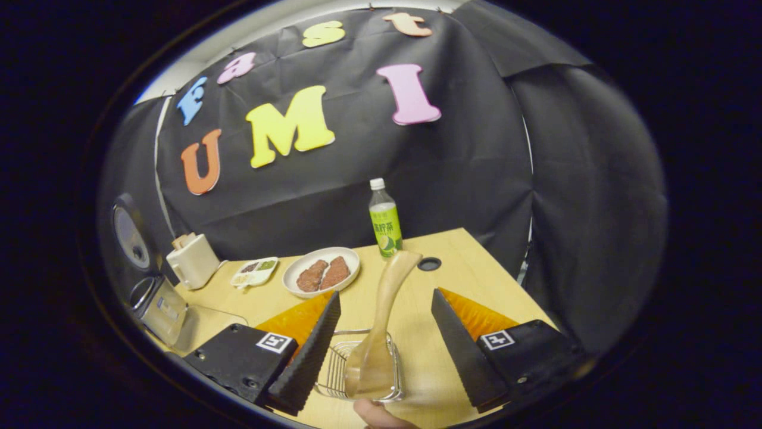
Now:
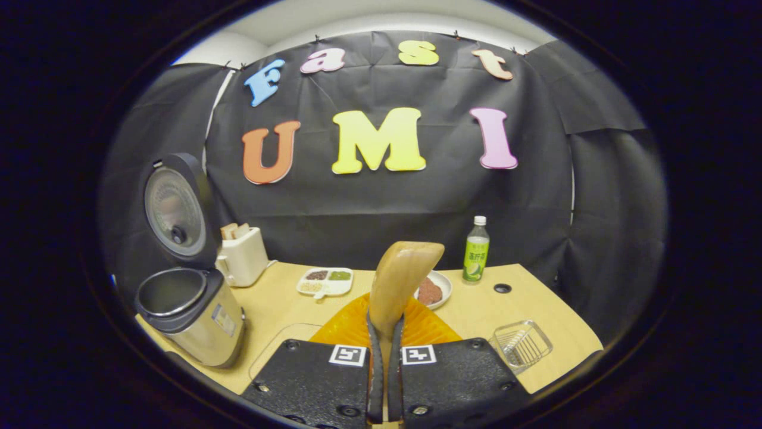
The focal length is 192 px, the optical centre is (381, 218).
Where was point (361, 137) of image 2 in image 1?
[270, 127]
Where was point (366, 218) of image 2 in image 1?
[288, 204]
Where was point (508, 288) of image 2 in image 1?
[438, 263]
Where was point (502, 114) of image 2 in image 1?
[416, 67]
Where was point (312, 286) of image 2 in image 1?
[242, 278]
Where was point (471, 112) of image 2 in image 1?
[378, 72]
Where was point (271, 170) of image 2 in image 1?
[206, 179]
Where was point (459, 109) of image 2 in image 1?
[367, 73]
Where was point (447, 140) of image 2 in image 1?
[355, 107]
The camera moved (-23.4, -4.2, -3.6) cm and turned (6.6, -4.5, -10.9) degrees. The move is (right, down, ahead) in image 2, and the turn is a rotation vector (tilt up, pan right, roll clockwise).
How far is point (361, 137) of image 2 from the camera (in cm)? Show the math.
In image 1: (270, 127)
Lens distortion: too large to triangulate
Estimated depth ~ 69.6 cm
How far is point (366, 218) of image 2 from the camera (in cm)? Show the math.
In image 1: (288, 204)
Lens distortion: too large to triangulate
Estimated depth ~ 74.1 cm
